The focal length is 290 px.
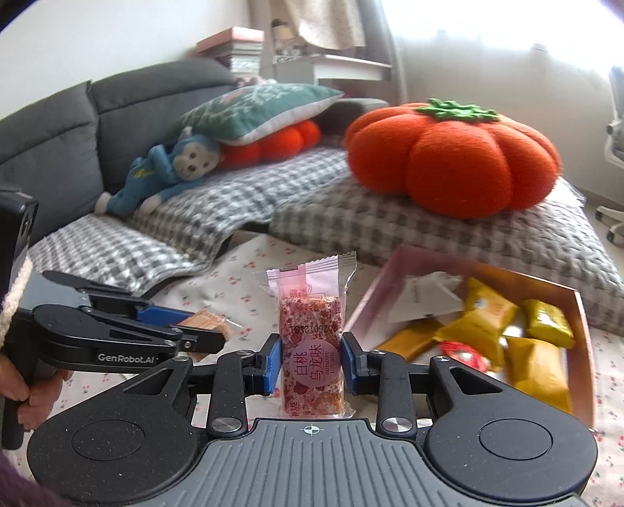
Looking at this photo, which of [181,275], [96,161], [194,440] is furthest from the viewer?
[96,161]

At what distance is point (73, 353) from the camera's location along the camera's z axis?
3.84 inches

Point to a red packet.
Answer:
(462, 353)

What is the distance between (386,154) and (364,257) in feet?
0.488

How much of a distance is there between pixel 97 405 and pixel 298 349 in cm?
9.1

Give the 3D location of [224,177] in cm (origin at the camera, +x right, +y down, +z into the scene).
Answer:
(-20.1, -20.8, 61.8)

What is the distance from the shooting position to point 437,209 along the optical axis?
1.127 ft

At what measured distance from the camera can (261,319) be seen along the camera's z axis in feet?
1.128

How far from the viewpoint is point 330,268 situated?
141 millimetres

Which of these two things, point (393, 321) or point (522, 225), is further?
point (522, 225)

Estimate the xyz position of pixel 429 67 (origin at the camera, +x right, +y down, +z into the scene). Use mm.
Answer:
(817, -1407, 1547)

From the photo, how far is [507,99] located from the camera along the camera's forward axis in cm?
137.4

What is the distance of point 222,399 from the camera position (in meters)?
0.067

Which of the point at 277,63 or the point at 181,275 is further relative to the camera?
the point at 277,63

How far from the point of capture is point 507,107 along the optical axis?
1407mm

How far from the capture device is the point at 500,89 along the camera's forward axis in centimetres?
136.4

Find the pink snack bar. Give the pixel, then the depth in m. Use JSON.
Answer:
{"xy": [312, 351], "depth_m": 0.130}

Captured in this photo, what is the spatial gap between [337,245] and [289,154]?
37.7 centimetres

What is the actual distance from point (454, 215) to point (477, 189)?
1.99 inches

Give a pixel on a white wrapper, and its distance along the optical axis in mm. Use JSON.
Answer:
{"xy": [425, 296], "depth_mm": 282}
